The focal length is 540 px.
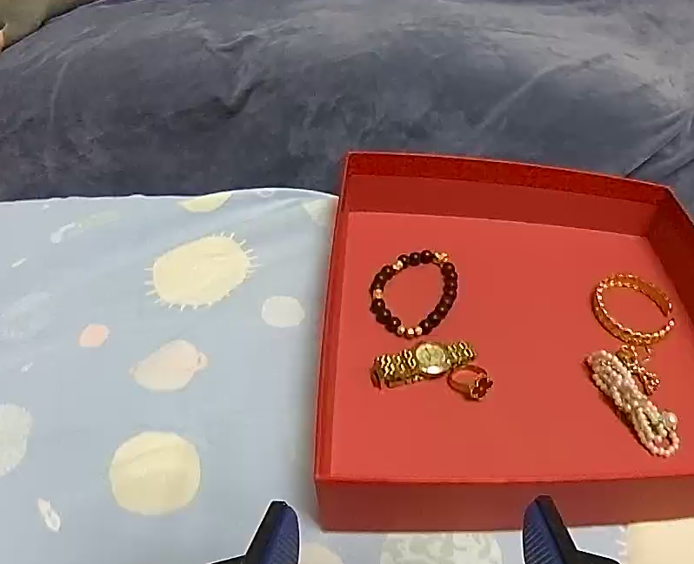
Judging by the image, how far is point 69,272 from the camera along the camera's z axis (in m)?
0.337

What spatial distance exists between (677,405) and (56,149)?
3.075ft

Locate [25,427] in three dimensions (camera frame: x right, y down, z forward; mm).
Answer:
(-174, 68, 244)

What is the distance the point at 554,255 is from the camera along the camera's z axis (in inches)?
13.96

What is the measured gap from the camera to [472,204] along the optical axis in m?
0.375

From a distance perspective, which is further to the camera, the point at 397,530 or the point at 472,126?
the point at 472,126

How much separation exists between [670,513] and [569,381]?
93mm

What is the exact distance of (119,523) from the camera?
20.8cm

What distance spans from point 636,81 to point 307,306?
713 millimetres

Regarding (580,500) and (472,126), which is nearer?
(580,500)

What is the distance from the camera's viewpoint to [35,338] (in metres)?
0.292

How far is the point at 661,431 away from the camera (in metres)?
0.235

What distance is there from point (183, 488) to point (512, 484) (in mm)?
144

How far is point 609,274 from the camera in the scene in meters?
0.344

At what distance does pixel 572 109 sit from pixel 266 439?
27.10 inches

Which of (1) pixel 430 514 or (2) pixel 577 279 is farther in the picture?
(2) pixel 577 279

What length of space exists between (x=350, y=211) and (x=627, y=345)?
208 millimetres

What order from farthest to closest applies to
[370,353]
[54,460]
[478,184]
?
[478,184] > [370,353] > [54,460]

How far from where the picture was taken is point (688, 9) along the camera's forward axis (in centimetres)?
91.8

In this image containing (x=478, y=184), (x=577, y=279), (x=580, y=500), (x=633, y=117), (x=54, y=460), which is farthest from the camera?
(x=633, y=117)

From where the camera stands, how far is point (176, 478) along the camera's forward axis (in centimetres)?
22.8

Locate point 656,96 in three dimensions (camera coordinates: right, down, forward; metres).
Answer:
(0.468, -0.316, 0.717)

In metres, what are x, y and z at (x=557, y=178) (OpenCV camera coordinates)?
(0.145, -0.077, 0.358)
